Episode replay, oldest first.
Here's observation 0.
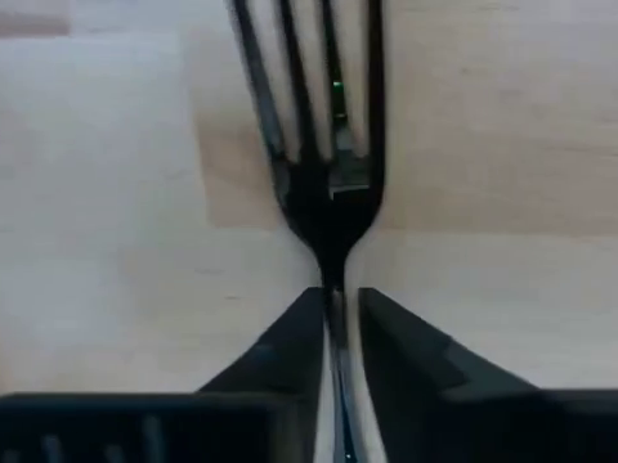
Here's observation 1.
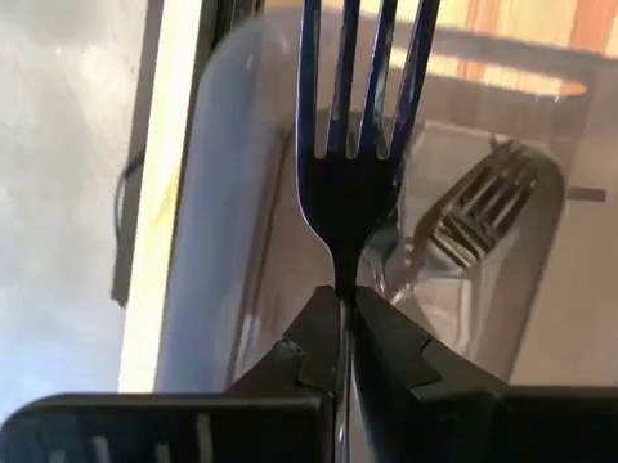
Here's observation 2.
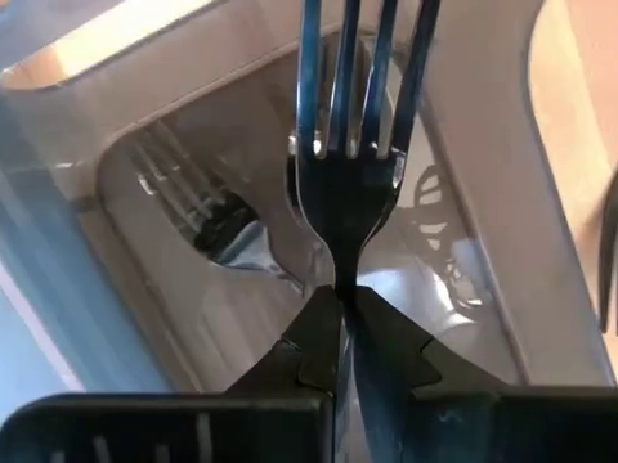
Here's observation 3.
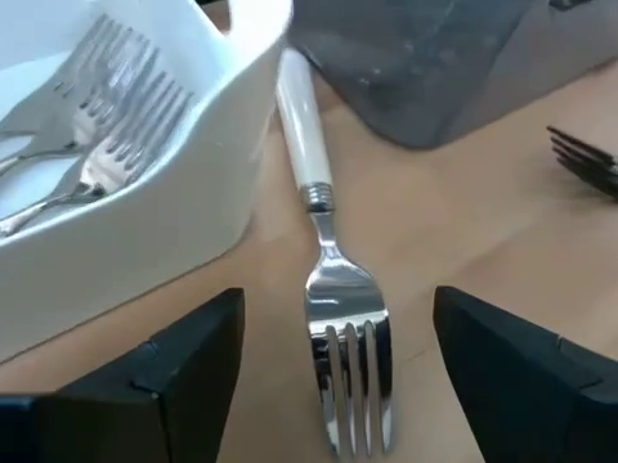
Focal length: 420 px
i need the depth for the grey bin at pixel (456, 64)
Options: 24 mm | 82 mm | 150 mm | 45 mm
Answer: 150 mm
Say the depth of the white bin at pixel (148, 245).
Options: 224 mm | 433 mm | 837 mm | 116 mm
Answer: 116 mm
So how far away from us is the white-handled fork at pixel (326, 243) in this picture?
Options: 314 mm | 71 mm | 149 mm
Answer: 149 mm
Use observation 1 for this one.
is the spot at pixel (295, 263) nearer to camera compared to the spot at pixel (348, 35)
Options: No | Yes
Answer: No
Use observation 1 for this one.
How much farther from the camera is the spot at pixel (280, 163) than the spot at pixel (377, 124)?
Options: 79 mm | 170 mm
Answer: 79 mm
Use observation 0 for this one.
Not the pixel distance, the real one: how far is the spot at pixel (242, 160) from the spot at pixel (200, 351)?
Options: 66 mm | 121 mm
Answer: 66 mm
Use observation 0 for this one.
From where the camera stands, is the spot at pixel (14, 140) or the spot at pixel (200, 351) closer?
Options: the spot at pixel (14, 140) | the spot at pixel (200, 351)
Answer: the spot at pixel (14, 140)
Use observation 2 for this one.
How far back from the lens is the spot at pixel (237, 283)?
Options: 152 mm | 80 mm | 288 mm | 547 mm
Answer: 152 mm
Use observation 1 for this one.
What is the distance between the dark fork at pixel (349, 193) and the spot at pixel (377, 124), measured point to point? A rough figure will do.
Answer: 17 mm.
